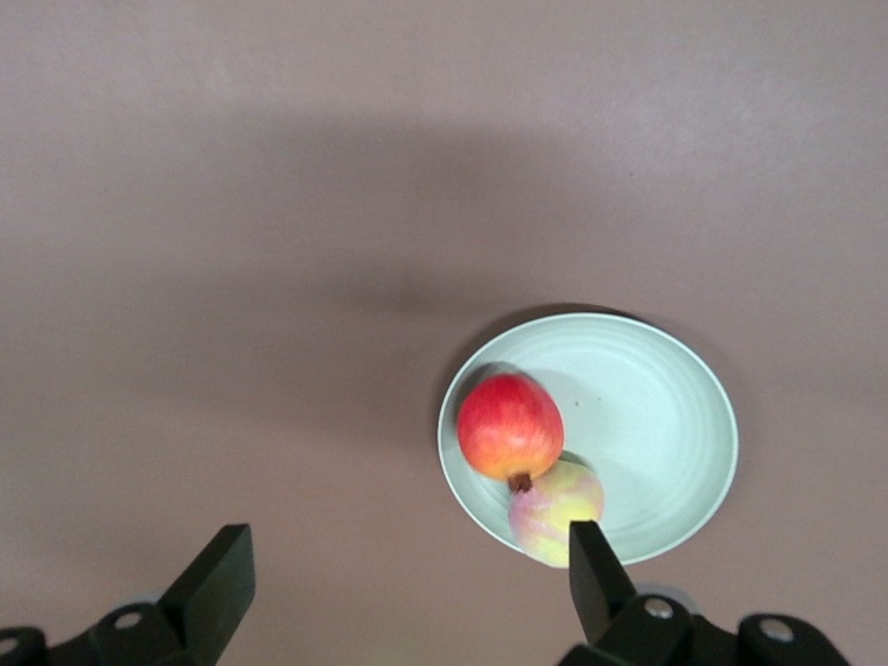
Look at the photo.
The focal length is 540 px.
measured fingertip distance to the plate at pixel <654, 416> = 29.6 centimetres
